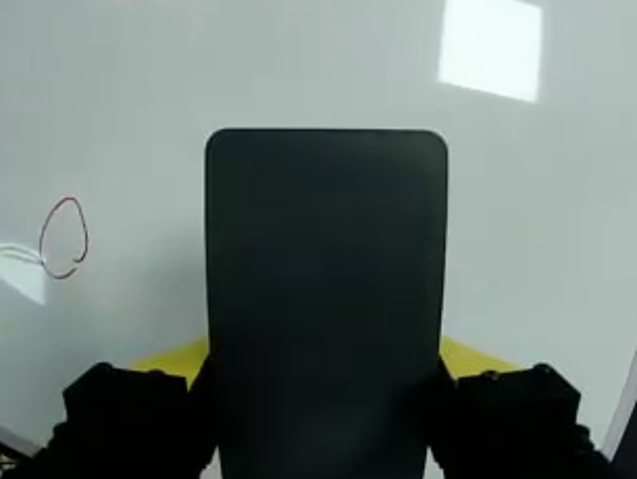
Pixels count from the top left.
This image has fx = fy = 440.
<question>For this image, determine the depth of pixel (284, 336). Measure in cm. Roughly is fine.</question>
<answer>9 cm</answer>
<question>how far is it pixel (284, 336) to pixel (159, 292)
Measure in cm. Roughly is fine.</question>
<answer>15 cm</answer>
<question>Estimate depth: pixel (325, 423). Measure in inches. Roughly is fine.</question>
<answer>4 in</answer>
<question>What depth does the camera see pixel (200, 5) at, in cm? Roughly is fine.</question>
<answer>20 cm</answer>
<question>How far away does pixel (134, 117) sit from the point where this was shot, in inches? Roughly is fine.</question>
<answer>8 in</answer>
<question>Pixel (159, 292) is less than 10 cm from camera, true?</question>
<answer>No</answer>
